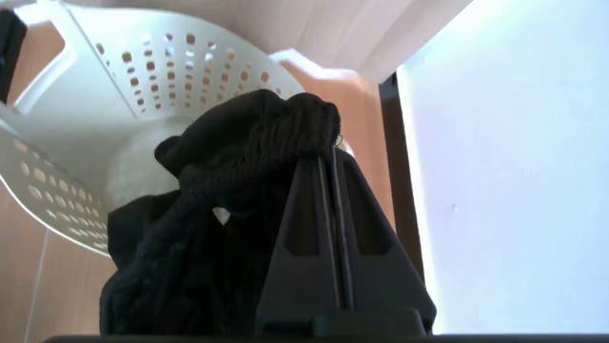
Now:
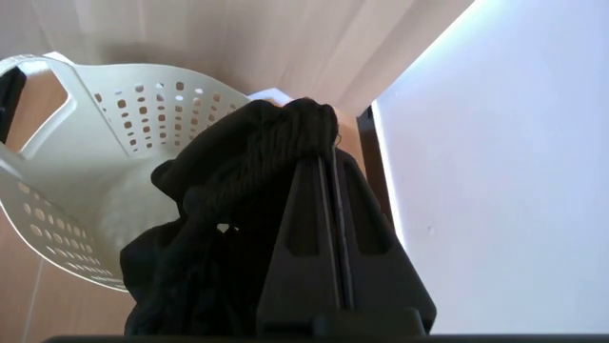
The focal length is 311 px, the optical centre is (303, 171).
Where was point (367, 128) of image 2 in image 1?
[390, 96]
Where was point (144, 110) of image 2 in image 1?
[151, 65]
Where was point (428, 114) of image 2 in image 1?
[462, 83]
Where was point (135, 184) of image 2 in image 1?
[143, 148]
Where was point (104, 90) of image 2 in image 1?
[106, 40]
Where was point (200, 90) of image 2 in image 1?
[213, 45]
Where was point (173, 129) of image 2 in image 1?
[183, 89]
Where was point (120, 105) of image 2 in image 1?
[125, 58]
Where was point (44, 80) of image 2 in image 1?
[45, 31]
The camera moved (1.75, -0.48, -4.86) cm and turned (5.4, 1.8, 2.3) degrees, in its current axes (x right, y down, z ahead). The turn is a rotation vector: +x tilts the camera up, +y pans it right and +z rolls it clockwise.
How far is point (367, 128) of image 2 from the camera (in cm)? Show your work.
Match in image 1: (390, 96)
Lens distortion: small
Without the rotation = (390, 96) rotated by (-5.4, -1.8, -2.3) degrees = (376, 124)
Shift in x = 376 - 367 = 9 px, too small to triangulate
Estimated depth ≈ 105.8 cm
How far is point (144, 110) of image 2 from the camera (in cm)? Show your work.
Match in image 1: (151, 65)
Lens distortion: small
Without the rotation = (151, 65) rotated by (-5.4, -1.8, -2.3) degrees = (139, 102)
Shift in y = 102 - 110 = -8 px, too small to triangulate
Estimated depth ≈ 61.0 cm
